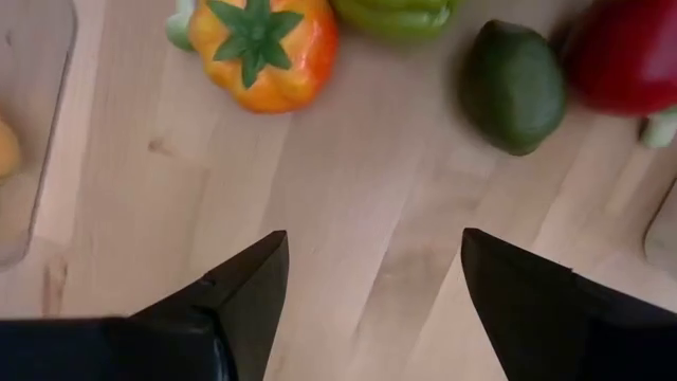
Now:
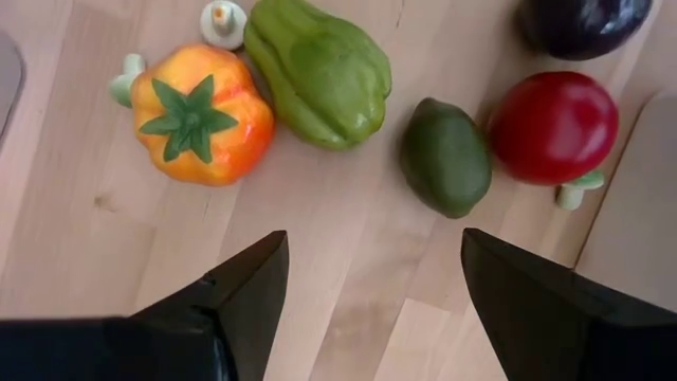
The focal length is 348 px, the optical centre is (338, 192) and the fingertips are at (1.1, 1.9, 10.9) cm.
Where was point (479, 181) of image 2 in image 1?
[551, 113]
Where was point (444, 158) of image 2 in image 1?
[511, 86]
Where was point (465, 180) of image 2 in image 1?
[535, 111]
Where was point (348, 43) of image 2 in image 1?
out of view
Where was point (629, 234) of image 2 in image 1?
out of view
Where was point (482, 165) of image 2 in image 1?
[556, 94]
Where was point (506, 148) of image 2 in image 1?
[585, 73]
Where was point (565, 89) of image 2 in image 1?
out of view
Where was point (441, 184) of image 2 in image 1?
[506, 117]
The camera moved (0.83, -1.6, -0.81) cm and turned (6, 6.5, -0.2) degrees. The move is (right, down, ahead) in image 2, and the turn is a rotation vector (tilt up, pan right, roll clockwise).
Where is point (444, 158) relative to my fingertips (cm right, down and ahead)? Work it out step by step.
Same point in image 1: (511, 86)
Lens distortion: small
Without the rotation = (511, 86) rotated by (-6, -6.5, 0.2) degrees = (461, 129)
Shift in y = 129 - 158 = -29 px
Pixels from centre = 129 - 192 = -63 px
Depth = (focal length · move down - pixels from centre · move ahead) / shift = (348 · (-1.6) - (-63) · (-0.81)) / (-29) = (-556.8 - 51.03) / (-29) = -607.83 / (-29) = 21.0 cm
Right of the camera = (x - centre x) · depth / focal length = (444 - 338) · 21.0 / 348 = 6.4 cm
Down from the camera = (y - centre y) · depth / focal length = (158 - 192) · 21.0 / 348 = -2.1 cm
From the fingertips = (right, down, depth) - fingertips = (6.4, -2.1, 21.0) - (1.1, 1.9, 10.9) = (5.3, -4.0, 10.1) cm
Between the fingers? no
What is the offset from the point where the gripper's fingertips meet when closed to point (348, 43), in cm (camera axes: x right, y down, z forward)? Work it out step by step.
Same point in image 1: out of view, so can't triangulate
Depth by eye ≈ 18.7 cm
Right of the camera = (x - centre x) · depth / focal length = (348 - 338) · 18.7 / 348 = 0.5 cm
Down from the camera = (y - centre y) · depth / focal length = (43 - 192) · 18.7 / 348 = -8.0 cm
From the fingertips = (right, down, depth) - fingertips = (0.5, -8.0, 18.7) - (1.1, 1.9, 10.9) = (-0.6, -9.9, 7.8) cm
Between the fingers? no
